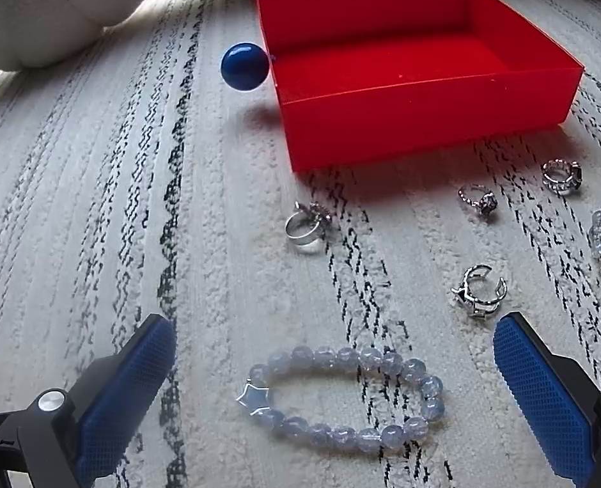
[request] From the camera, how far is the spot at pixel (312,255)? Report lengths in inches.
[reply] 7.8 inches
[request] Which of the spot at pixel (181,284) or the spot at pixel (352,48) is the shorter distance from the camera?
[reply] The spot at pixel (181,284)
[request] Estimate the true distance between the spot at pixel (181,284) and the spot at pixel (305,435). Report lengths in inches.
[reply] 3.9 inches
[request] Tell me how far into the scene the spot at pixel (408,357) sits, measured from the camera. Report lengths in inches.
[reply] 6.3 inches
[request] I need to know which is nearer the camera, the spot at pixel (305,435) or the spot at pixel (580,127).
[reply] The spot at pixel (305,435)
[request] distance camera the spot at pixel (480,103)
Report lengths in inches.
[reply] 7.8 inches
